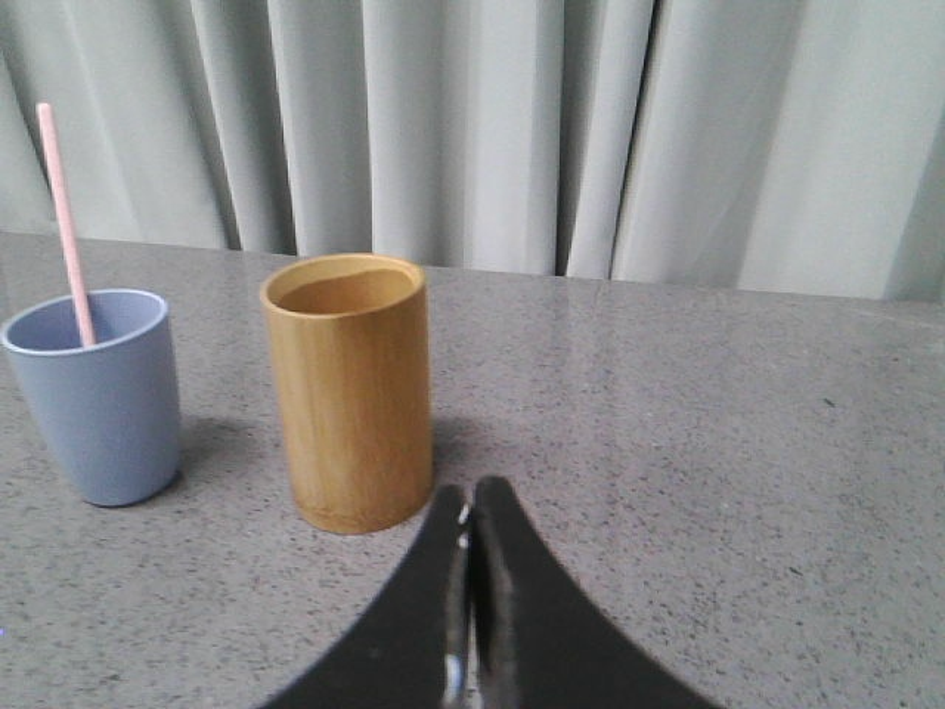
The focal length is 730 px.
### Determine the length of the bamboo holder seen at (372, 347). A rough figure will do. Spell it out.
one hundred forty-five millimetres

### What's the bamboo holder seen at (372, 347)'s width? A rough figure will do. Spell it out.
seventy-four millimetres

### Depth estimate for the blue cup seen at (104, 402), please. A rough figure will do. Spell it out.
three hundred sixty-three millimetres

